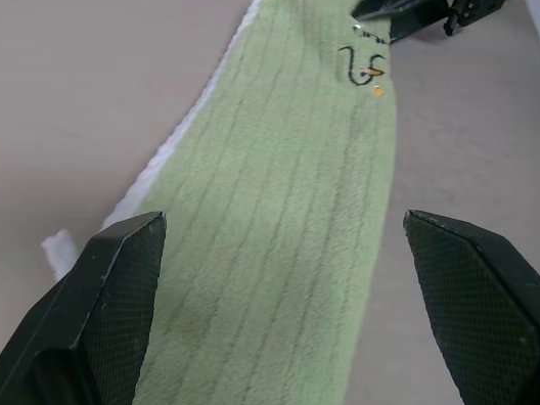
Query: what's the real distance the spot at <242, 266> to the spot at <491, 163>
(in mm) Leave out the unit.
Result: 162
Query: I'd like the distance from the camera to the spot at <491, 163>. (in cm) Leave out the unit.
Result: 23.4
